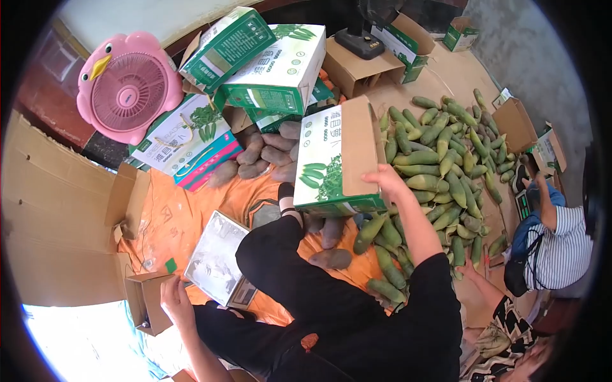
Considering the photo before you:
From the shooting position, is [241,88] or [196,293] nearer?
[241,88]

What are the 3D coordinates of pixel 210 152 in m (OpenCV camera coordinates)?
(-0.381, -0.157, 0.755)

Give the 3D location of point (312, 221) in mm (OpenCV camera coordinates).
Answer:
(43, 119, 724)

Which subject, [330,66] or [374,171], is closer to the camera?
[374,171]

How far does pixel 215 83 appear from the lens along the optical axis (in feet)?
1.555

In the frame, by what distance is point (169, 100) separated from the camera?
0.479 metres

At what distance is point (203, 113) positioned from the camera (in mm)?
607

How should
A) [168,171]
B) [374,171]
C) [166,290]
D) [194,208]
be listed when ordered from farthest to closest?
[194,208] → [168,171] → [374,171] → [166,290]

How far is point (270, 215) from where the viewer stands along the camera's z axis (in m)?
0.830

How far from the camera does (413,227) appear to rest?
361mm

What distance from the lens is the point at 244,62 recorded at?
1.516ft

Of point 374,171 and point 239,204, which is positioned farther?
point 239,204

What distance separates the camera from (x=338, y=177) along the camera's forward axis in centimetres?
51.5

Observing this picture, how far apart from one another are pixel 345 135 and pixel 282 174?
0.349m

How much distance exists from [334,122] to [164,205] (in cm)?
94.1

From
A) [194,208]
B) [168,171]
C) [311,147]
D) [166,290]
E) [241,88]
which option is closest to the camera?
[166,290]

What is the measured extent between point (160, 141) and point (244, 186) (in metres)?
0.418

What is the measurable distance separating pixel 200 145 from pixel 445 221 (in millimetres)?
1066

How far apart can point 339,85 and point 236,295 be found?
109.4 centimetres

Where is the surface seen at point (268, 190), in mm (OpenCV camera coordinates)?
(-139, 4, 839)

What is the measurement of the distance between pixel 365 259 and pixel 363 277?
77 mm

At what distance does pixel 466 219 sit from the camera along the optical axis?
23.02 inches

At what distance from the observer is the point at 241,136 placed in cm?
87.5
